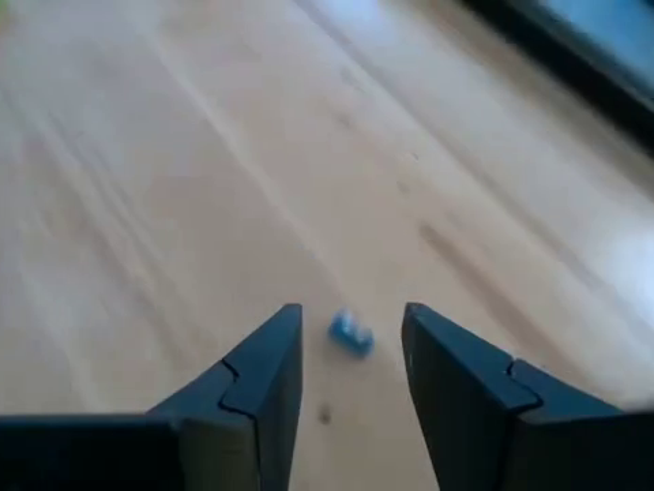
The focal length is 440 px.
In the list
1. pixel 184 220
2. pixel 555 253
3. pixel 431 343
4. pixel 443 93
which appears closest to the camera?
pixel 431 343

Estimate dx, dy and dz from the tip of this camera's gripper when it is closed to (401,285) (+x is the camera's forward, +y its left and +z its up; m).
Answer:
(0.065, -0.020, 0.003)

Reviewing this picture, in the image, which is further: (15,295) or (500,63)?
(500,63)

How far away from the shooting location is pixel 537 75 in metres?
0.26

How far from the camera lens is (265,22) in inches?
9.54

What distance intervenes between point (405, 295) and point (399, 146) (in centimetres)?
7.7

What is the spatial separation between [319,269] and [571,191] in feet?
0.43

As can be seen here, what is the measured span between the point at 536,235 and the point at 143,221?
0.17 m

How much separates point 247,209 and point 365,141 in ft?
0.22

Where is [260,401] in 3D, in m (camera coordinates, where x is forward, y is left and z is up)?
(0.060, 0.009, -0.021)

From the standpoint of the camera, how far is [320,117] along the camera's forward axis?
0.21 m

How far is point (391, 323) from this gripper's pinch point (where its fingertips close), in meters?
0.06

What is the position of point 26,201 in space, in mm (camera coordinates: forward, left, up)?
(165, 114, 17)

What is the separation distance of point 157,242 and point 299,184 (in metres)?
0.06

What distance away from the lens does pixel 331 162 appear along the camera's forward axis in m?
0.20

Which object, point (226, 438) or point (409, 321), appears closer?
point (226, 438)

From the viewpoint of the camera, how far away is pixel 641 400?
0.544 feet

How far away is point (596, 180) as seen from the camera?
222 millimetres

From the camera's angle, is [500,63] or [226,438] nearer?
[226,438]

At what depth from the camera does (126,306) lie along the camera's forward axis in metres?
0.15

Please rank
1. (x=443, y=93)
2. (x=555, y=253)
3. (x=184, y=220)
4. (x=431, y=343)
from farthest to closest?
(x=443, y=93) > (x=555, y=253) > (x=184, y=220) > (x=431, y=343)

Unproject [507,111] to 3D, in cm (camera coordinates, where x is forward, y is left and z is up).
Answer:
(23.7, -9.6, 7.1)

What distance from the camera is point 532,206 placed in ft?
0.68

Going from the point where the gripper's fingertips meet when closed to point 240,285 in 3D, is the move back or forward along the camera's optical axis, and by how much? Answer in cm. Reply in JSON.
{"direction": "forward", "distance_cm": 5.4}

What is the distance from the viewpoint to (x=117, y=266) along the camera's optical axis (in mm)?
159

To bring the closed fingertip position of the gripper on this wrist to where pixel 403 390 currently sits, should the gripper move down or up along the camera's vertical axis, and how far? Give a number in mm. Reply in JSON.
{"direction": "down", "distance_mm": 31}

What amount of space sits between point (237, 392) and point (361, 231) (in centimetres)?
12.7
